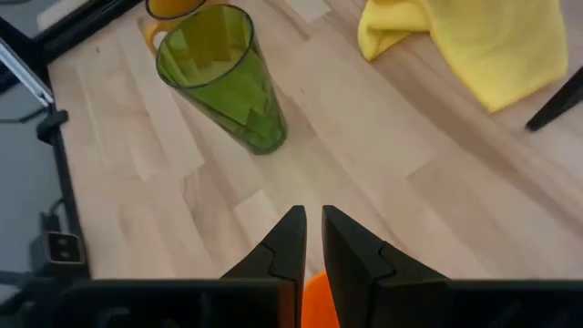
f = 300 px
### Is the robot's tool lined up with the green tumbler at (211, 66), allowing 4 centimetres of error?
no

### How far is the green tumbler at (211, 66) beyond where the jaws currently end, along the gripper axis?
224 millimetres

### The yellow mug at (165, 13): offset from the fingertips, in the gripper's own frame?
176 millimetres to the left, 109 millimetres up and 341 millimetres forward

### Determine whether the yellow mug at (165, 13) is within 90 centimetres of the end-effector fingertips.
yes

